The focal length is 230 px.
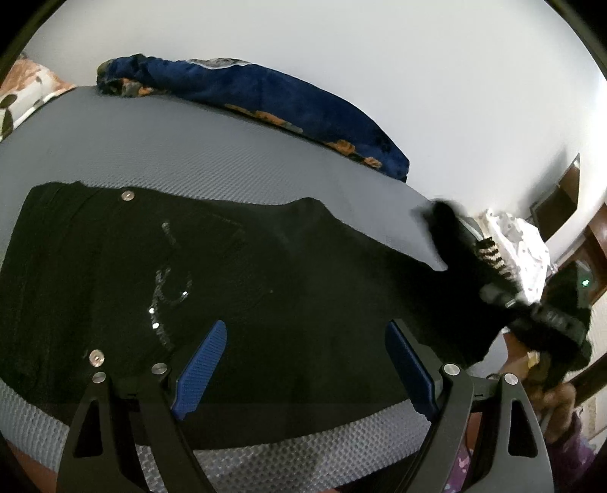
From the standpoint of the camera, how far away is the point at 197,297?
14.5cm

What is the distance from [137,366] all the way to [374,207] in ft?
1.446

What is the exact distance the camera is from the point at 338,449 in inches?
5.38

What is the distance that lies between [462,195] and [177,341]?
1.065 metres

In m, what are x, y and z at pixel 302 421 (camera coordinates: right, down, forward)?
(-0.001, 0.118, 0.134)

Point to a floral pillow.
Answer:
[23, 87]

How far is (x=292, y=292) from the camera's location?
19.5 centimetres

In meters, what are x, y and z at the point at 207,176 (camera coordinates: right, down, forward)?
(-0.119, -0.098, 0.260)

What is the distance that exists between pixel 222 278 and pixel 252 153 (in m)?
0.254

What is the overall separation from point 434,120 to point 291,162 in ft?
1.727

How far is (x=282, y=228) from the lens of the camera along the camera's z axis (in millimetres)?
223

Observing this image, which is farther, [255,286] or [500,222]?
[500,222]

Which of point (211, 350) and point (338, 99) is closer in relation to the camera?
point (211, 350)

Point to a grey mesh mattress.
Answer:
[171,163]

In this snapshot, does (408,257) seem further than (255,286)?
Yes

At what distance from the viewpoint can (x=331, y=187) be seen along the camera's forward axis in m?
0.395

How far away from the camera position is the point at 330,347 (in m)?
0.187

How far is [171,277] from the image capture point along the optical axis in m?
0.138

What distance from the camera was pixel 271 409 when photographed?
13.1cm
